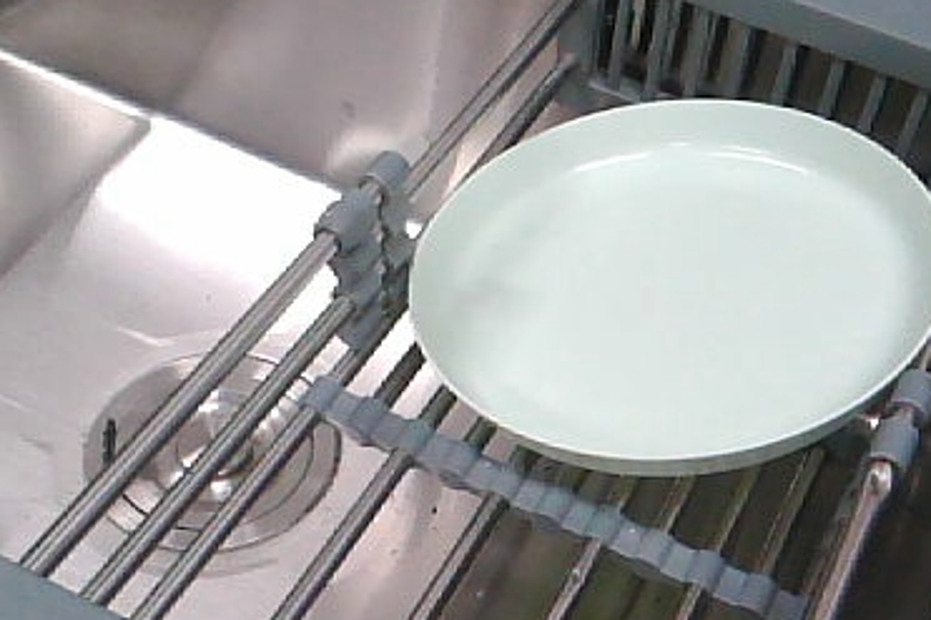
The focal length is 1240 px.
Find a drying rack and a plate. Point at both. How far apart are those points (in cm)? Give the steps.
Drying rack: at (686, 1), depth ≈ 48.2 cm
Plate: at (676, 287), depth ≈ 43.2 cm
Gap across the image ≈ 11.6 cm
Depth gap = 48.2 − 43.2 = 5.0 cm
Straight-line distance = √(gap across the image² + depth gap²) = √(11.6² + 5.0²) = 12.6 cm
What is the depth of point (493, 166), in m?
0.449
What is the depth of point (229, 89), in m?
0.630
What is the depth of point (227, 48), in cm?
61.3
